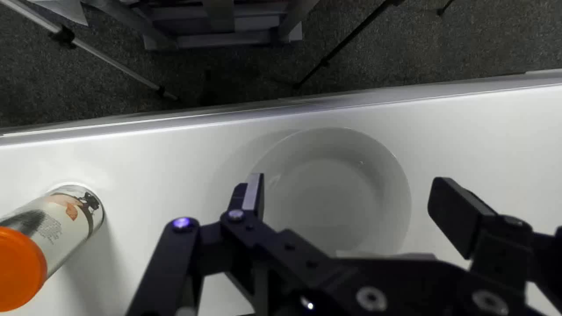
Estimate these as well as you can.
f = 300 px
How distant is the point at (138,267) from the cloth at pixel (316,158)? Not in view
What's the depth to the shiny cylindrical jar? 29.2 centimeters
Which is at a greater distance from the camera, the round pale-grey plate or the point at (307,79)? The point at (307,79)
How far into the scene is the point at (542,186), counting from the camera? 45.6 centimeters
